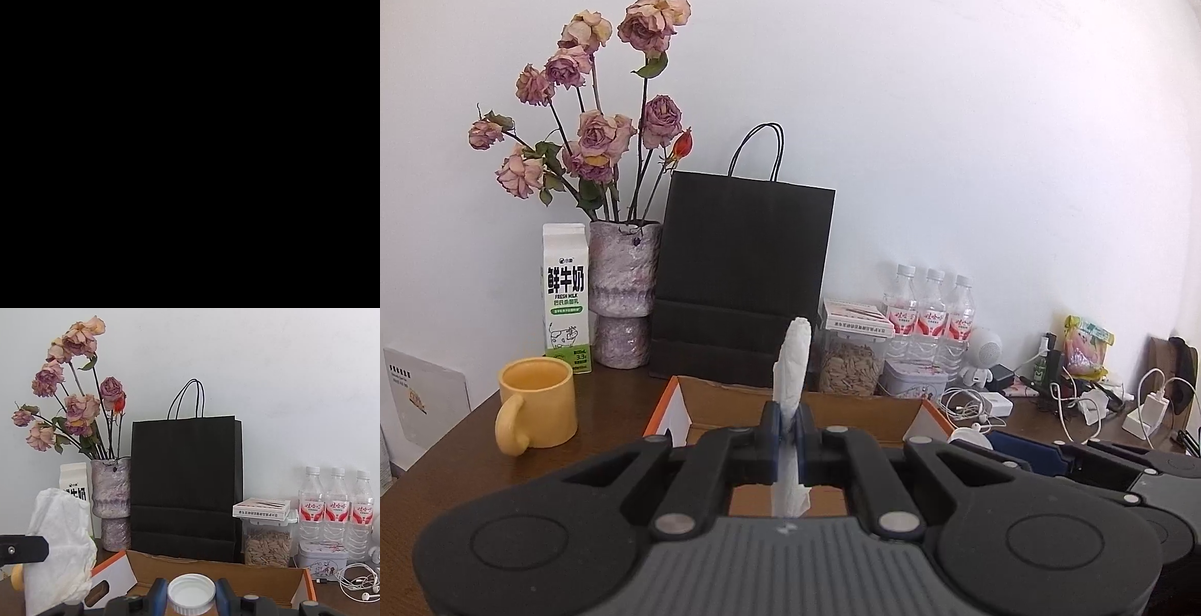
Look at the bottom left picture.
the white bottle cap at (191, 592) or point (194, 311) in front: The white bottle cap at (191, 592).
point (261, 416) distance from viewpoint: 0.65 m.
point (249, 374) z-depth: 0.65 m.
